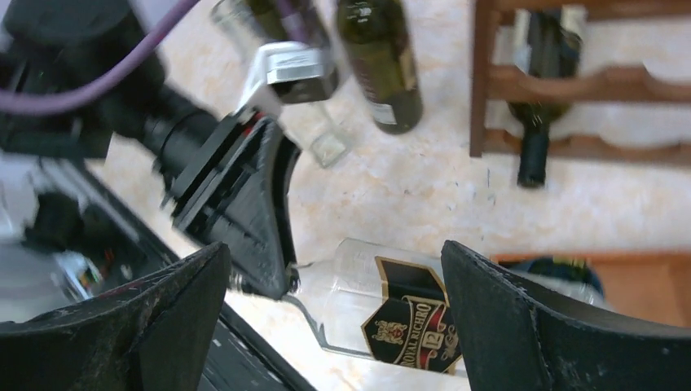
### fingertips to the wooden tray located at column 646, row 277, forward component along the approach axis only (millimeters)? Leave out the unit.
85

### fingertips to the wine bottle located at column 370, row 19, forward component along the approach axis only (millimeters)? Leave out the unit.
260

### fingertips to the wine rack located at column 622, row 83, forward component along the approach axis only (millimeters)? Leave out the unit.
176

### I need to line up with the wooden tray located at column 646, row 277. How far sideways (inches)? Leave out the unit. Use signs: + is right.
+12.2

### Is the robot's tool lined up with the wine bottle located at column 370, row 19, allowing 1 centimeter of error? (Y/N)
N

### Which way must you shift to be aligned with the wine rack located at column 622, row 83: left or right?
right

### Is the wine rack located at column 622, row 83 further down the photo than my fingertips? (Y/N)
N

